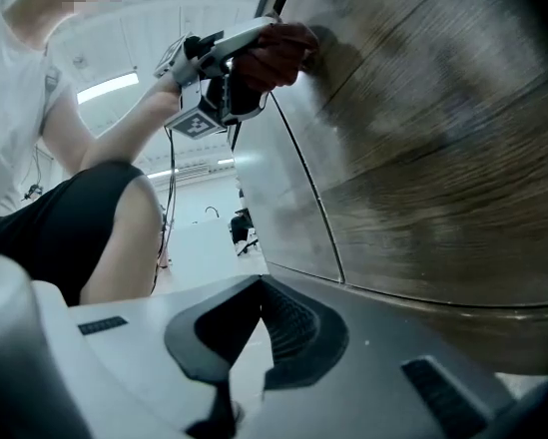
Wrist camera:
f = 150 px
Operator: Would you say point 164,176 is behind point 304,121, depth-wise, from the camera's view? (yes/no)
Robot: Yes.
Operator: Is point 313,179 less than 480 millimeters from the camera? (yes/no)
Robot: Yes.
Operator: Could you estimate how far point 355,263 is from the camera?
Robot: About 200 millimeters.
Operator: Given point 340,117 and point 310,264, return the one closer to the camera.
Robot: Point 340,117.
